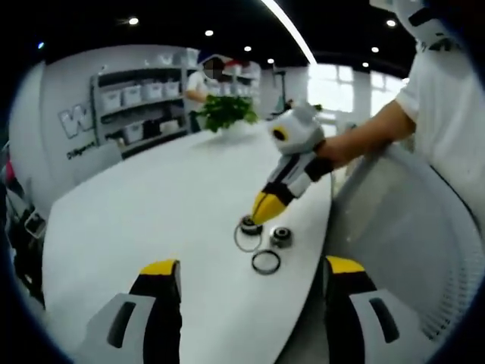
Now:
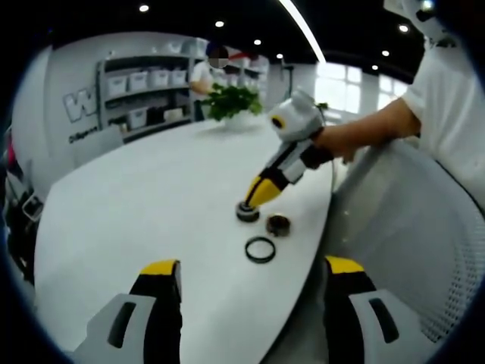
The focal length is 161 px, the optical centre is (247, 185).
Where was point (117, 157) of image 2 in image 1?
[116, 174]
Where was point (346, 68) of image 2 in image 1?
[337, 68]
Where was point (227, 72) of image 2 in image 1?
[220, 80]
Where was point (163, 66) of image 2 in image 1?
[155, 78]
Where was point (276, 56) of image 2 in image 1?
[267, 61]
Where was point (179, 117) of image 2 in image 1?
[176, 128]
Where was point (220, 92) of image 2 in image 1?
[214, 103]
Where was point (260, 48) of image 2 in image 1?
[250, 55]
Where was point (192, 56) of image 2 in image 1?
[184, 67]
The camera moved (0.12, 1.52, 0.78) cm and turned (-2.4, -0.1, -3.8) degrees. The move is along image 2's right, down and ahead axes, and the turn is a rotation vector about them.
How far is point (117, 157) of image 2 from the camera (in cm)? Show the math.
Same point in image 1: (116, 174)
Lens distortion: too large to triangulate
Estimated depth ≈ 62.8 cm
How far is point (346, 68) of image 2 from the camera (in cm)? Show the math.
Same point in image 1: (337, 68)
Lens distortion: too large to triangulate
Estimated depth ≈ 316.1 cm
